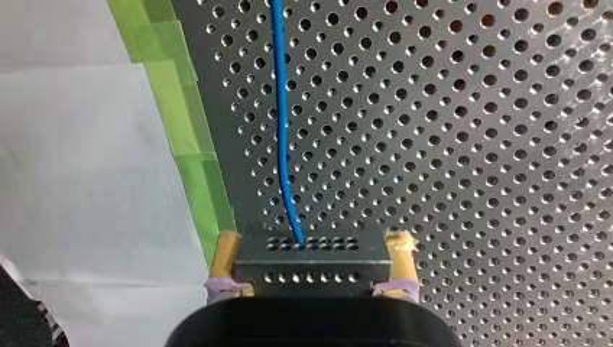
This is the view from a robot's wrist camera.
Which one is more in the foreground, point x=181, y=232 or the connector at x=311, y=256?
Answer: the connector at x=311, y=256
